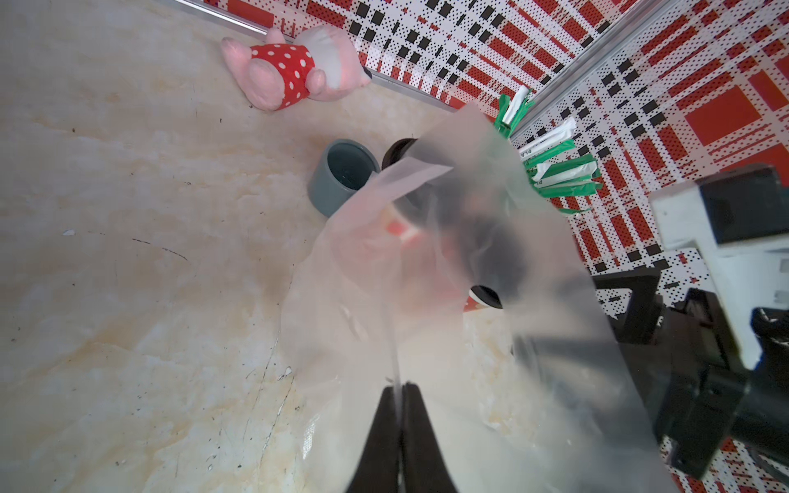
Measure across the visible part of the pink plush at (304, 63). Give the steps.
Physical span: about 17.0 cm
Endpoints: (233, 75), (357, 55)
Span in pixels = sqrt((357 - 233)^2 + (75 - 55)^2) = 126 px
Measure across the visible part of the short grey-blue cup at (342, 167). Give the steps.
Physical span: about 9.6 cm
Endpoints: (309, 199), (365, 147)
Span in pixels = sqrt((365 - 309)^2 + (199 - 147)^2) = 76 px
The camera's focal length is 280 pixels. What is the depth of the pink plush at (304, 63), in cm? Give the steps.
Distance from the camera = focal length * physical span / span in pixels = 280 * 17.0 / 126 = 37.8 cm
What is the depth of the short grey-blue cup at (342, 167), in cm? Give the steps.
Distance from the camera = focal length * physical span / span in pixels = 280 * 9.6 / 76 = 35.4 cm
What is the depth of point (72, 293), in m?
0.227
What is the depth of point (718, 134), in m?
0.485
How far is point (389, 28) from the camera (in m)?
0.532
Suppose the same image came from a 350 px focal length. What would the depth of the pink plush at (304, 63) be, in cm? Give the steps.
Distance from the camera = focal length * physical span / span in pixels = 350 * 17.0 / 126 = 47.2 cm
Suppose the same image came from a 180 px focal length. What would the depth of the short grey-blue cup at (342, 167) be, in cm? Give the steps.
Distance from the camera = focal length * physical span / span in pixels = 180 * 9.6 / 76 = 22.7 cm
